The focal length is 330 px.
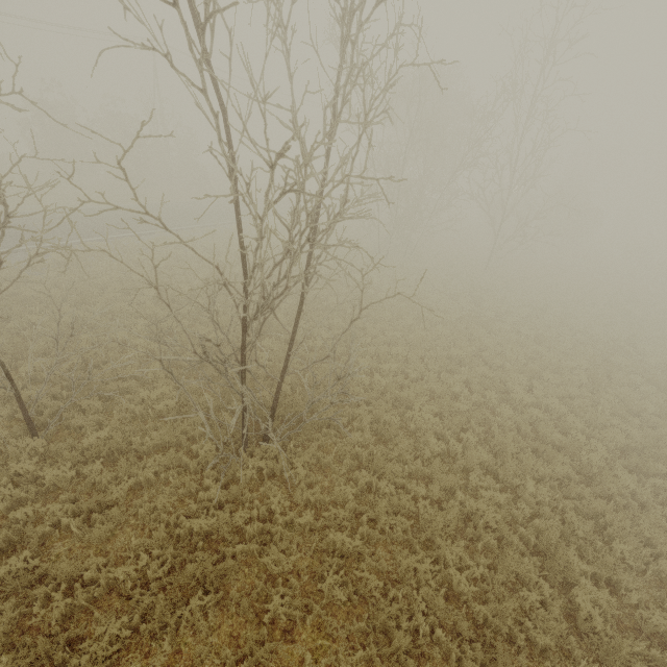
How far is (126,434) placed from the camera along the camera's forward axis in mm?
8039

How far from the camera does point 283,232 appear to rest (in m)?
25.8

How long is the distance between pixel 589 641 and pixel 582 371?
1039 centimetres

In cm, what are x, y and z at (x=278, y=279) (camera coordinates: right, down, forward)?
(-112, -110, 682)

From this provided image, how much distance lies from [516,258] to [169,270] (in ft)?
88.3

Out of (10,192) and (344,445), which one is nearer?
(344,445)

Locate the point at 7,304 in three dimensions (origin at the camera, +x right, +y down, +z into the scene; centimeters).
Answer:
(-1151, -101, 1178)

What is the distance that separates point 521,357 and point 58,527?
1540 centimetres

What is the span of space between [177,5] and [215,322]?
4748mm

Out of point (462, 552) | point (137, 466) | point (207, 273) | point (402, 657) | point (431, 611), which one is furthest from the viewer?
point (207, 273)

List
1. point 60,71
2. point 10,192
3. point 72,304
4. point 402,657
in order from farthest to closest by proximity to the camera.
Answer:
point 60,71
point 10,192
point 72,304
point 402,657

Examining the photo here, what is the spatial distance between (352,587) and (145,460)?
5228 millimetres

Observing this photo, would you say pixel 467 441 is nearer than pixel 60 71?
Yes

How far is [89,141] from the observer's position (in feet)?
101

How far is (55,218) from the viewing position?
20953 millimetres

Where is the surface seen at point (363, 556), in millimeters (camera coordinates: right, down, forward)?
(598, 4480, 6715)

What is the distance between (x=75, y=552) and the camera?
6.18 meters

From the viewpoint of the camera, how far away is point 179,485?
7500mm

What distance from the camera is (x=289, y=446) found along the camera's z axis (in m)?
8.22

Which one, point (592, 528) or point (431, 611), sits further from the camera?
point (592, 528)

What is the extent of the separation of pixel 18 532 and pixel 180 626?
3.84m
